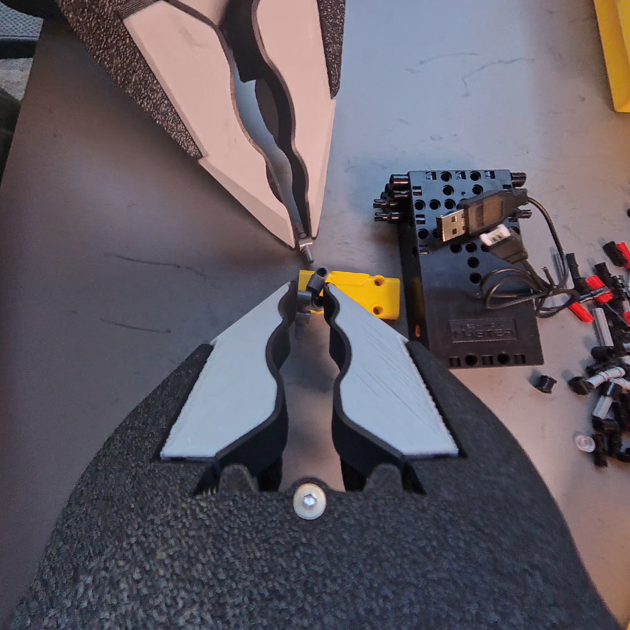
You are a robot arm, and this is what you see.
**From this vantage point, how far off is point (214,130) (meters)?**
Around 0.110 m.

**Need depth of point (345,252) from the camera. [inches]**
Approximately 6.7 in.

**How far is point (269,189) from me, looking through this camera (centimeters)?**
It's about 13.1 cm away.

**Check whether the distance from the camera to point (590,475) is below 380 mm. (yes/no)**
Yes.

